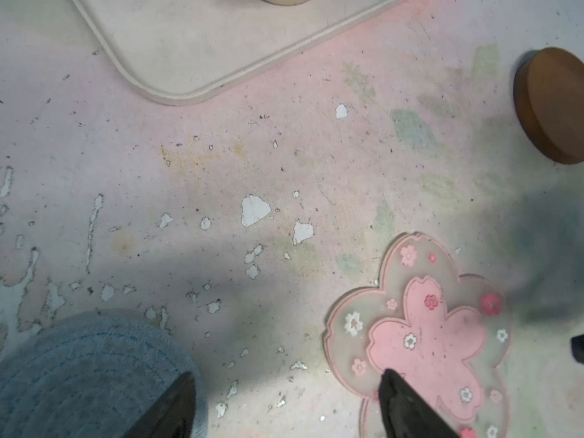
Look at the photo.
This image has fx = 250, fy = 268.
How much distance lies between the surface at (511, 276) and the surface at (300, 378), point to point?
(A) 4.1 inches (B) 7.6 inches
B
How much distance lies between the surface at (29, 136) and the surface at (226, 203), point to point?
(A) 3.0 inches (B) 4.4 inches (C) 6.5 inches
B
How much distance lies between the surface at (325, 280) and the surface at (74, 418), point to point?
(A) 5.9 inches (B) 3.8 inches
A
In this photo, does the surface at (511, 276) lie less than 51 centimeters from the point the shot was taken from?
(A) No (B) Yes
B
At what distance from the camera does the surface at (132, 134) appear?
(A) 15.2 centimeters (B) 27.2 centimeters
A
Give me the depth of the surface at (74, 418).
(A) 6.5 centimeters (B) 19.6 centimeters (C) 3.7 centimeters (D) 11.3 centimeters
D
